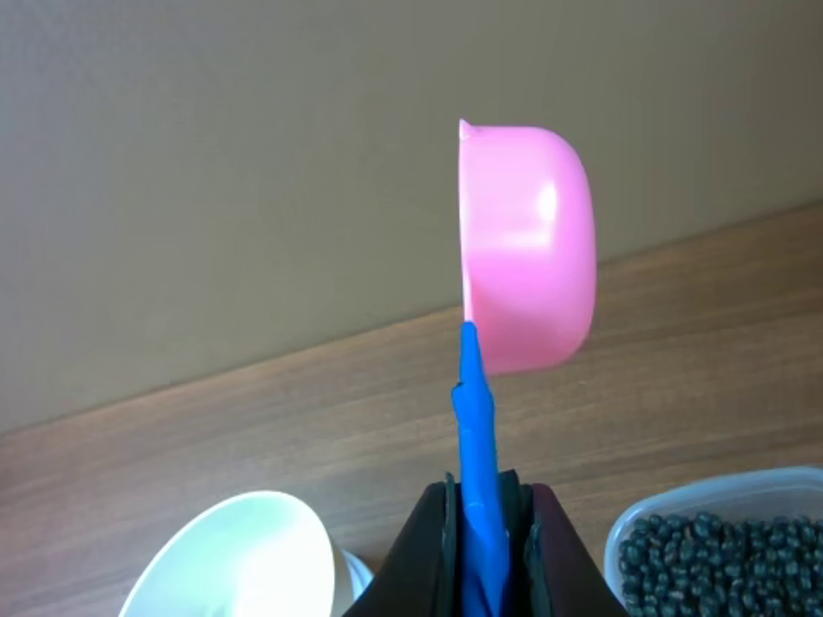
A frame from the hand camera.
Q: Does the left side of the frame lie nearer to the bowl at (794,491) than the right side does?
a: no
b: yes
A: a
Q: Rotating the image by a half turn, which half holds the bowl at (794,491), right or left?
a: left
b: right
A: a
